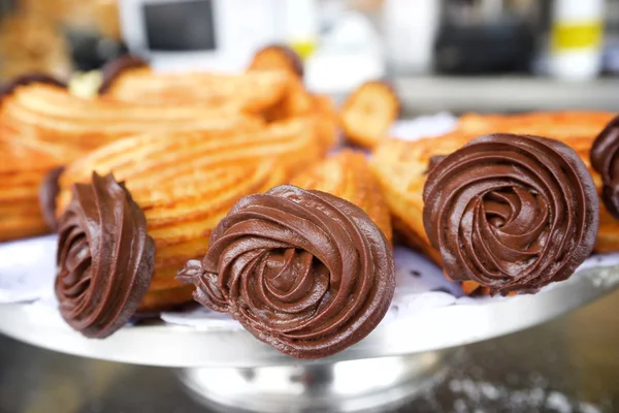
Operator: Can I get the width of the golden brown pastry @ [193, 185]?
Robot: 5.3 cm.
Operator: Can you tell me whether the chocolate rosette @ [298, 271] or the golden brown pastry @ [193, 185] is closer to the camera?
Robot: The chocolate rosette.
Operator: Ignore everything else; how wide is the chocolate rosette @ [298, 271]?
Robot: 5.1 cm.
Operator: Estimate how far the golden brown pastry @ [193, 185] lies from the chocolate rosette @ [298, 271] in the physical scene.
Robot: 6.4 cm.
